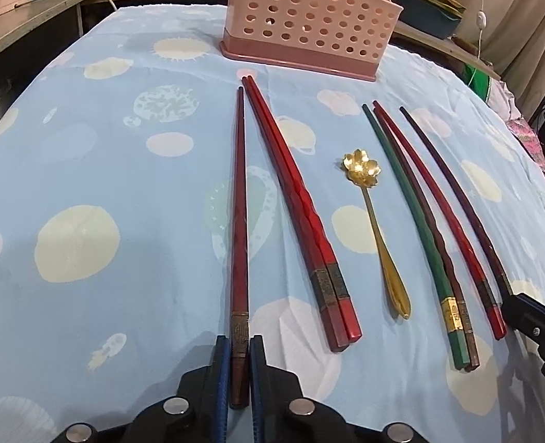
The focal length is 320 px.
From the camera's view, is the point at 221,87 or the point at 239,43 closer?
the point at 221,87

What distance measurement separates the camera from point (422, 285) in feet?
0.540

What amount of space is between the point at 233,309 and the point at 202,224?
0.049 metres

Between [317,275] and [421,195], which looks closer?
[317,275]

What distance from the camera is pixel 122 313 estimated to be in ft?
0.394

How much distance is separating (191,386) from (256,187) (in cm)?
12.4

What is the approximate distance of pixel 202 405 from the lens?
0.232ft

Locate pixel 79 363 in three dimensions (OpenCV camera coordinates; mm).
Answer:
(-77, 56, 102)

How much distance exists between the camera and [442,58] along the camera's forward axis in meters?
0.768

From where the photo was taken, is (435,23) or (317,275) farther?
(435,23)

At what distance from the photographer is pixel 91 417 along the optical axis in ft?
0.293

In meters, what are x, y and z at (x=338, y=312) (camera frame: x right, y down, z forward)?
(0.031, 0.041, 0.139)

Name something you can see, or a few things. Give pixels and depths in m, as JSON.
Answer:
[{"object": "gold flower spoon", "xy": [372, 220], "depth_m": 0.188}, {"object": "dark red chopstick", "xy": [239, 215], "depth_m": 0.166}, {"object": "blue patterned cloth", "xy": [57, 174], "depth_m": 0.161}, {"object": "single red chopstick", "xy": [456, 231], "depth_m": 0.199}, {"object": "pink perforated utensil holder", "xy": [305, 3], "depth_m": 0.261}]

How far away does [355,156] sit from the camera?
0.211 m

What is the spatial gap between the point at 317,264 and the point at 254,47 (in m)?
0.248

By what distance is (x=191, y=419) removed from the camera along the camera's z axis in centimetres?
6.5

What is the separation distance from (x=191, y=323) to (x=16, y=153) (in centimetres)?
17.8

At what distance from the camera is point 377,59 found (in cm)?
33.3
